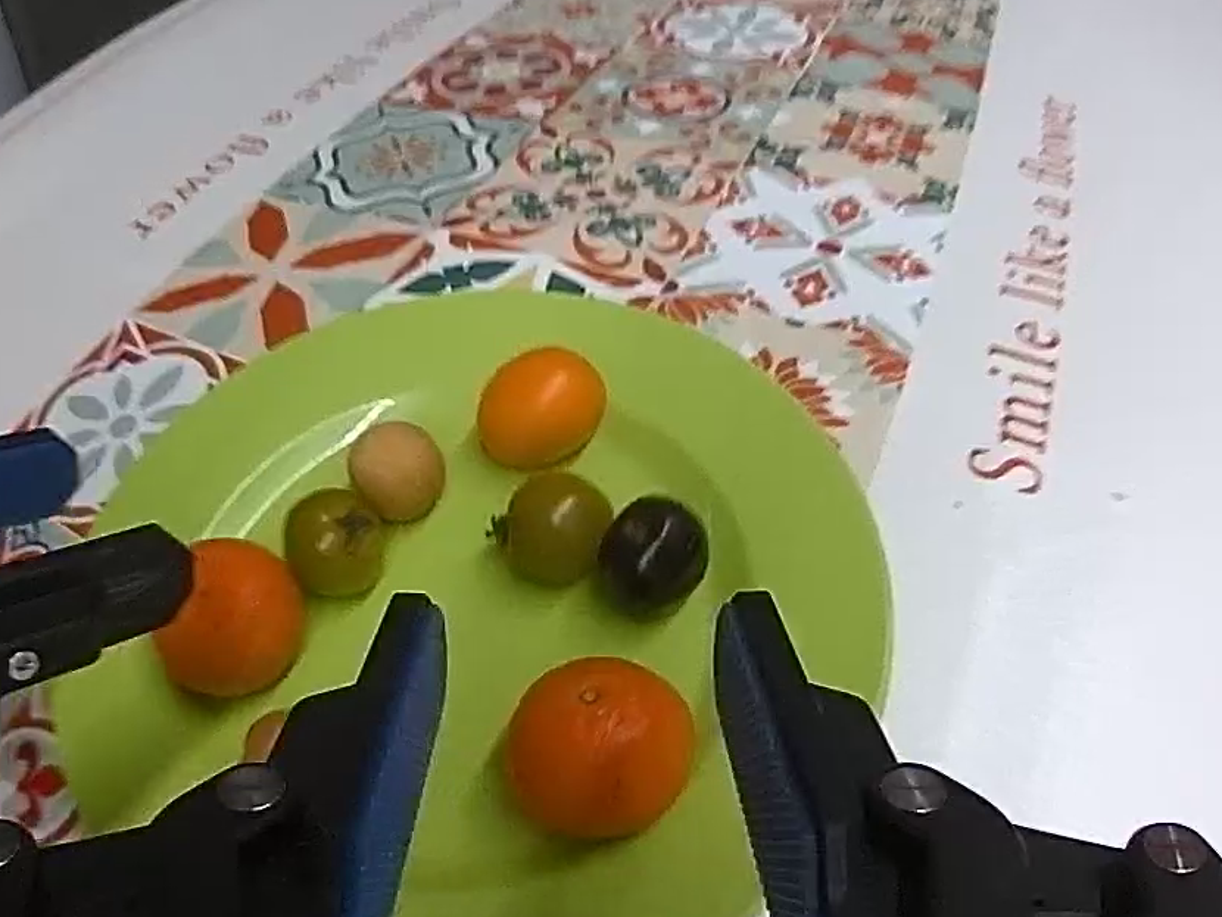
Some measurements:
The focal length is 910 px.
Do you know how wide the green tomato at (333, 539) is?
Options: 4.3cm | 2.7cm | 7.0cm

2.7cm

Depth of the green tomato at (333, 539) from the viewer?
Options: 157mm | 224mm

224mm

